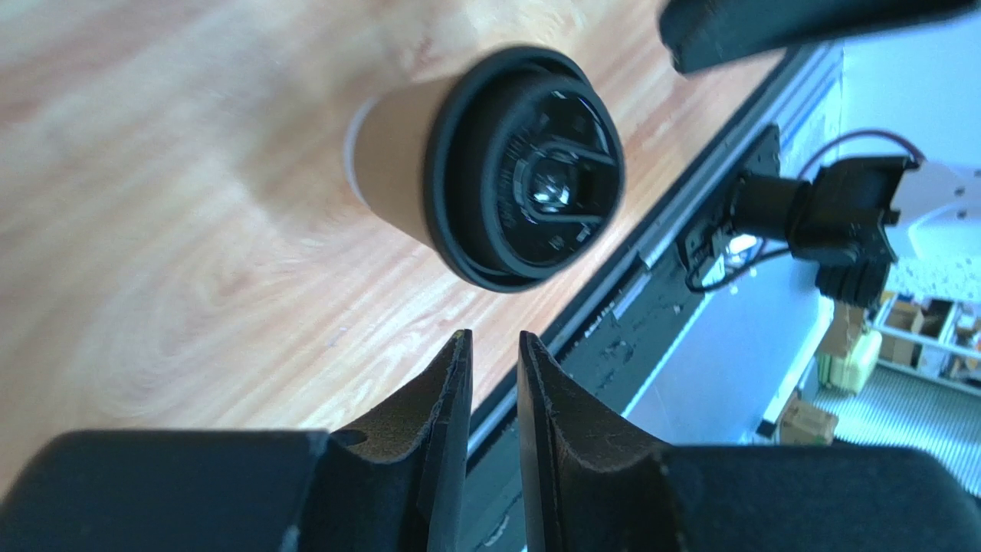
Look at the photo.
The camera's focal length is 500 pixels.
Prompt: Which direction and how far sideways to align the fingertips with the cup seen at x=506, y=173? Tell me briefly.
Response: Should be 0.3 centimeters right.

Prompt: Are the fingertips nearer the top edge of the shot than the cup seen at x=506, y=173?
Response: No.

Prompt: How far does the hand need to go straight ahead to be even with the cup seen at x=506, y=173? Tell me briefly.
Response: Approximately 4.7 centimeters.

